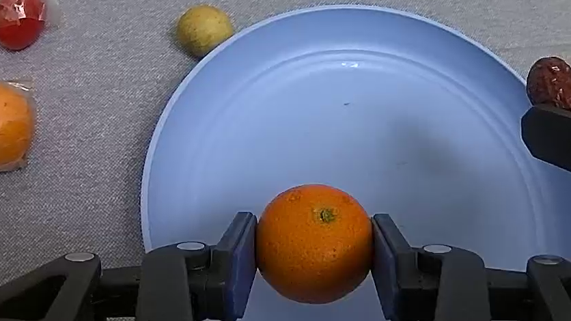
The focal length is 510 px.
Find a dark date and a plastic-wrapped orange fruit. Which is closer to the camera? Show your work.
Dark date: pixel (553, 81), depth ~ 16.7 cm
Plastic-wrapped orange fruit: pixel (314, 235), depth ~ 13.2 cm
Compare the depths: 13.2 < 16.7
Closer: plastic-wrapped orange fruit
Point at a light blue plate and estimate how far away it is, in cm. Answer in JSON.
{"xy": [382, 106], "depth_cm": 24.8}
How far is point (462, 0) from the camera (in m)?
0.306
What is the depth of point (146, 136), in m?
0.222
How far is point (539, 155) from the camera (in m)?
0.155
